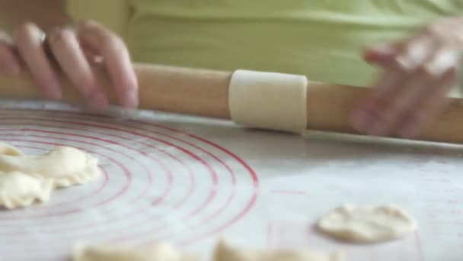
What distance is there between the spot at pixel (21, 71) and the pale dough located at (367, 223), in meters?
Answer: 0.390 meters
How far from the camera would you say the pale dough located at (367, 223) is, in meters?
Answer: 0.639 meters
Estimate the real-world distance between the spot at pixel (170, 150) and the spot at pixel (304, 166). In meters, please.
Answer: 0.121 meters
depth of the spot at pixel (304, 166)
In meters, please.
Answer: 0.745 meters
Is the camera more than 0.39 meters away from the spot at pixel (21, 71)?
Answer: yes
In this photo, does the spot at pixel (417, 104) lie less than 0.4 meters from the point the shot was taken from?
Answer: no
